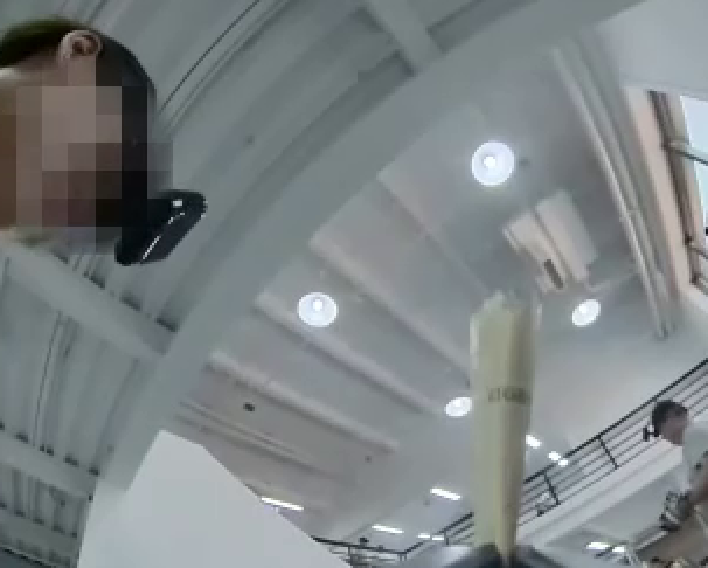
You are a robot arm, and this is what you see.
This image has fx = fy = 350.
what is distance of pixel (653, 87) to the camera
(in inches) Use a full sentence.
From the viewpoint of this photo, pixel (653, 87) is 100.5 in away.
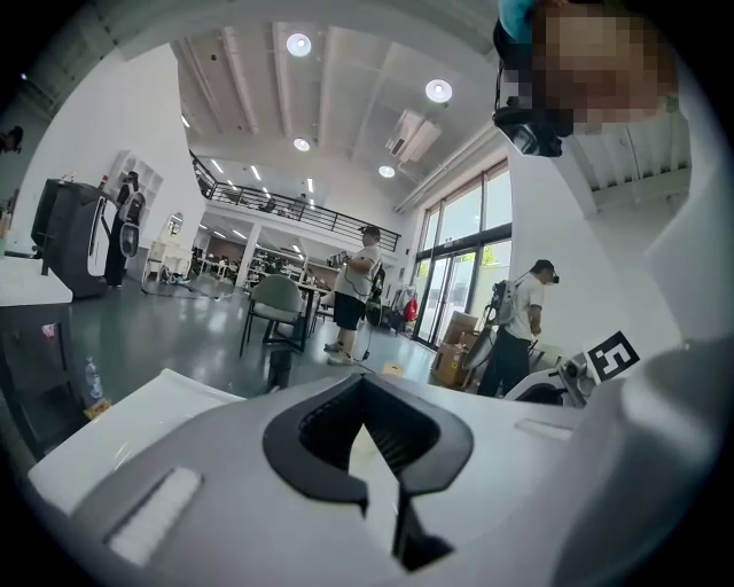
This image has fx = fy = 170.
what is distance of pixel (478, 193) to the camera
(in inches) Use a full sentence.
From the viewpoint of this photo, pixel (478, 193) is 138.5 in away.
